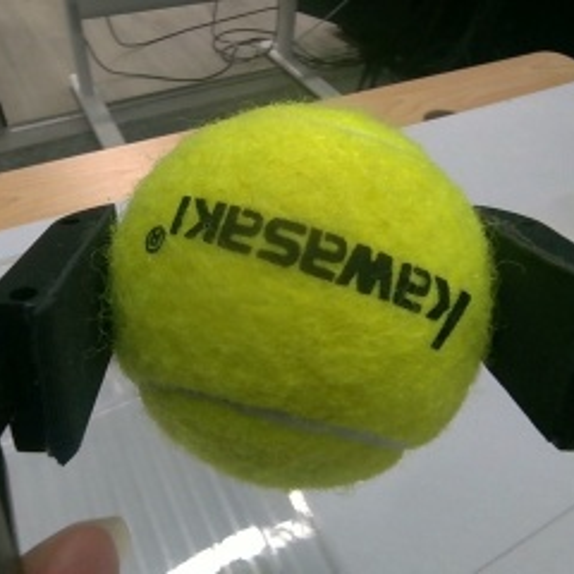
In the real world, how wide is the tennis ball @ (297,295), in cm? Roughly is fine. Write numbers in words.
seven centimetres
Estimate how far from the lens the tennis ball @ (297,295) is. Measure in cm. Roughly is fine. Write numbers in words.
eight centimetres
